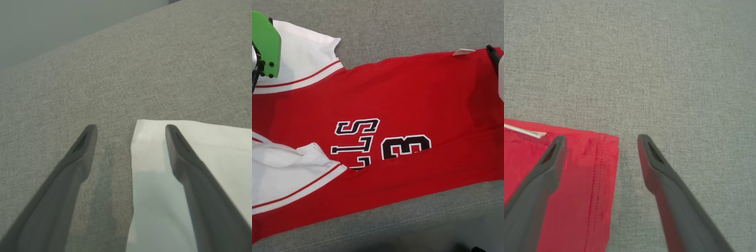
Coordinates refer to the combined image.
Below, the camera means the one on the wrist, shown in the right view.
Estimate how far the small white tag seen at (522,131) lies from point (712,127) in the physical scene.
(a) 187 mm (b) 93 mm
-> (a) 187 mm
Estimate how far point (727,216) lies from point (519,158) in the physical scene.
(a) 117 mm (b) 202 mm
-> (b) 202 mm
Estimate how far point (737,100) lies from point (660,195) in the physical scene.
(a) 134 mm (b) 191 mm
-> (b) 191 mm
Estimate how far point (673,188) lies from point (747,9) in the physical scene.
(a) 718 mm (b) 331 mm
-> (b) 331 mm
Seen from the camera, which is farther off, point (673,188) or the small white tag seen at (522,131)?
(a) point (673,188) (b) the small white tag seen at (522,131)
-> (b) the small white tag seen at (522,131)
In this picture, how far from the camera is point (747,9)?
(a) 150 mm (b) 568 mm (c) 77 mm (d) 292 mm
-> (d) 292 mm
